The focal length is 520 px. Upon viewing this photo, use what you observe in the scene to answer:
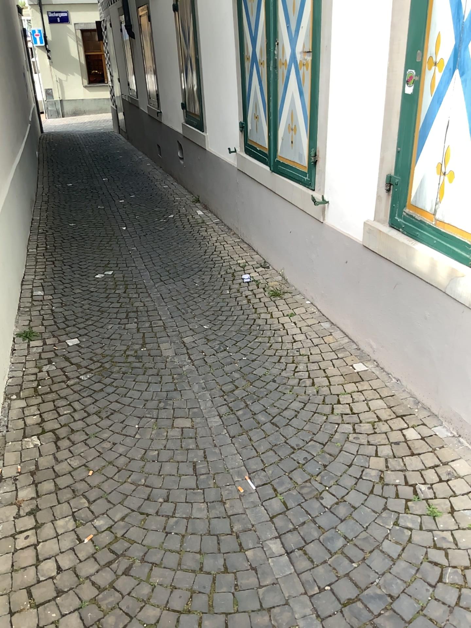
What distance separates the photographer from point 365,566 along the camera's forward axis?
1883mm

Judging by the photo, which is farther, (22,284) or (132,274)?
(132,274)

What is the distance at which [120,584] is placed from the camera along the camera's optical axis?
1.82 meters

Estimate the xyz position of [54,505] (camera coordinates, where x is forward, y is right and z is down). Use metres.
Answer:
(2.14, -0.74, 0.81)

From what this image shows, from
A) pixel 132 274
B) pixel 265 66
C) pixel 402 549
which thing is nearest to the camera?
pixel 402 549

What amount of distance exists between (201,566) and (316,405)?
3.63 ft

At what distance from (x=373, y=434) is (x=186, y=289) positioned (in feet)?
7.19

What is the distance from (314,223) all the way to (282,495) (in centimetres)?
197

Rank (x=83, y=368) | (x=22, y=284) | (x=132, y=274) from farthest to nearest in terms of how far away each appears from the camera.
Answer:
(x=132, y=274)
(x=22, y=284)
(x=83, y=368)

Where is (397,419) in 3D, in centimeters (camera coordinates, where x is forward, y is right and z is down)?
(257, 80, 55)

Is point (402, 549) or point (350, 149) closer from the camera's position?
point (402, 549)

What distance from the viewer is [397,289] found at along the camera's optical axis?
2738 millimetres

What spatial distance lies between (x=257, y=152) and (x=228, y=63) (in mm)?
1016

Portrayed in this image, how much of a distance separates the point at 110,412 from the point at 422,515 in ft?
5.17

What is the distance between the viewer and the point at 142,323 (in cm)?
373

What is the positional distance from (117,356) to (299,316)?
1.27 meters

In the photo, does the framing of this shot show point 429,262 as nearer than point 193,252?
Yes

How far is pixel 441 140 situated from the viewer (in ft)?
7.30

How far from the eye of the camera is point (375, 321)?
3.02m

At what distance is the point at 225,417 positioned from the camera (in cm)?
273

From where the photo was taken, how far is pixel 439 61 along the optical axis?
7.05 feet

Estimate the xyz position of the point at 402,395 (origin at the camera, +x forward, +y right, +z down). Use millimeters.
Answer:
(2742, 884, 462)

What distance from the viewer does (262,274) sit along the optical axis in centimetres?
437
